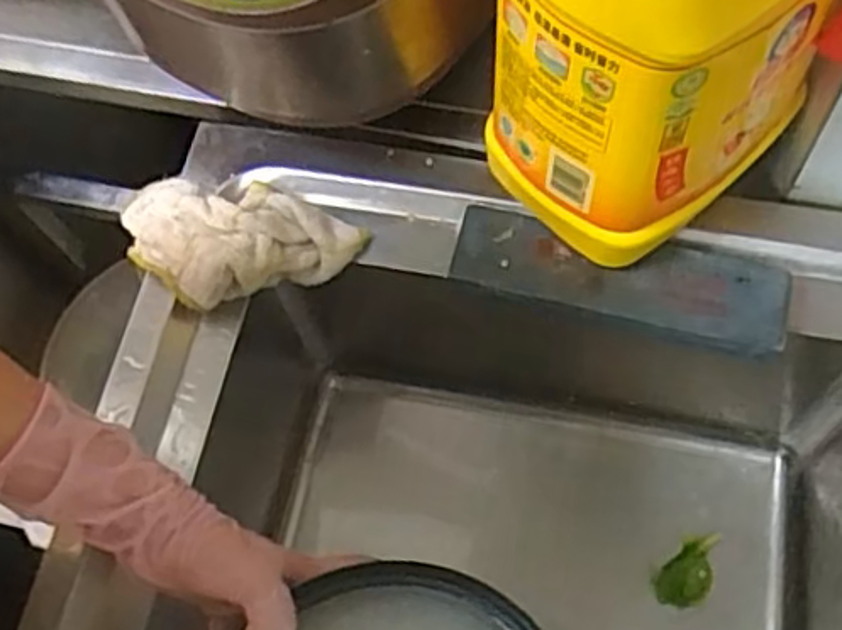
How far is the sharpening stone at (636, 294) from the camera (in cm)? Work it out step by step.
Edges: (455, 240), (788, 314)
Actual size ≈ 21.1 cm
Size in pixels = √((788 − 455)² + (314 − 240)²) = 341 px
Focal length ≈ 950 px
Depth = focal length × actual size / size in pixels = 950 × 21.1 / 341 = 58.8 cm
